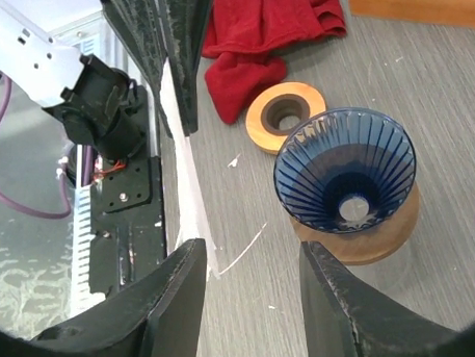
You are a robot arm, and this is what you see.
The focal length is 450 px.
<question>In 3D, how far are the fingertips from the filter at (346, 155)?</question>
<answer>about 21.2 centimeters</answer>
